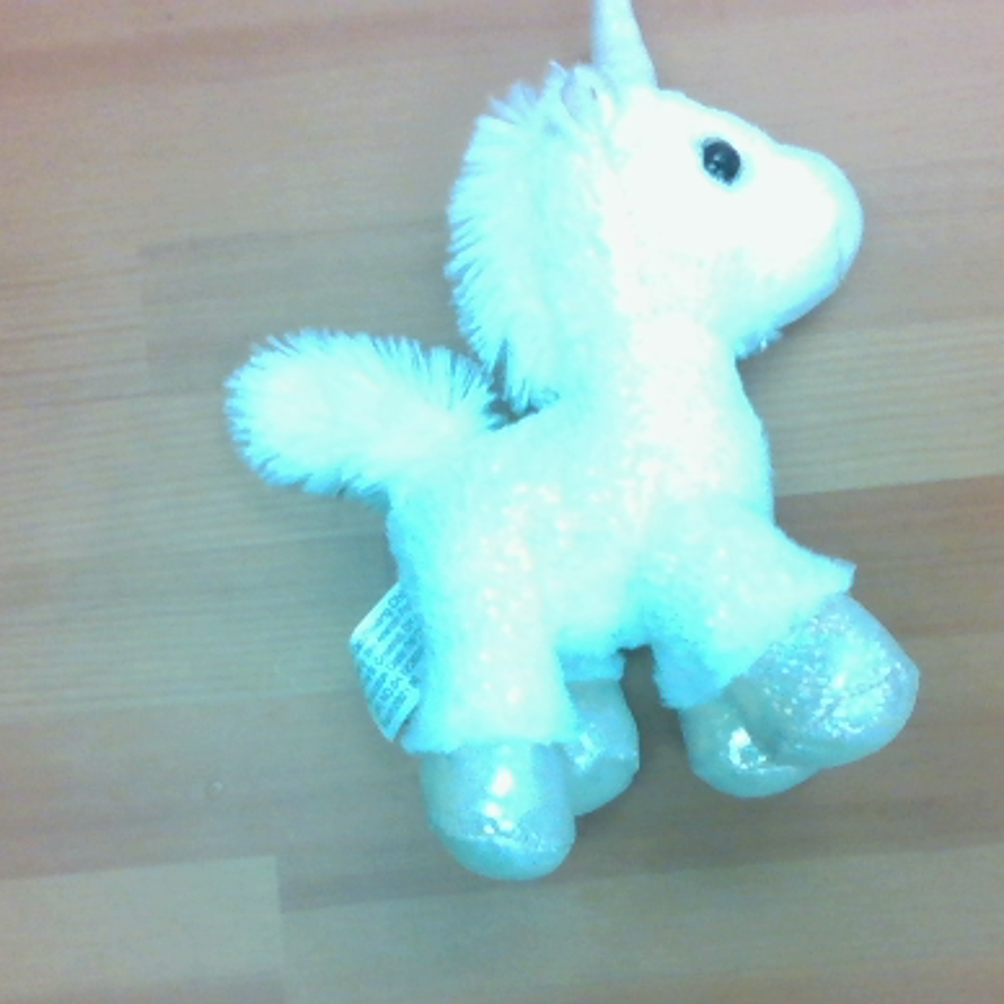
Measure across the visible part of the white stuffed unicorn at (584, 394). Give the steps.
True size ≈ 17.7 cm
Edge pixels: (466, 161), (785, 788)
Size in the image = √((785 − 466)² + (788 − 161)²) = 703 px
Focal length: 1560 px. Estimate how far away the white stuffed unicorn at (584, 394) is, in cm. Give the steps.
Depth = focal length × true size / size in the image = 1560 × 17.7 / 703 = 39.3 cm
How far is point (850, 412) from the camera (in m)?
0.433
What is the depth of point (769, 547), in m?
0.365
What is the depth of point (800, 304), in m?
0.403
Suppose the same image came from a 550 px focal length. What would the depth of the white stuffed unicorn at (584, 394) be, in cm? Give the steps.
Depth = focal length × true size / size in the image = 550 × 17.7 / 703 = 13.8 cm
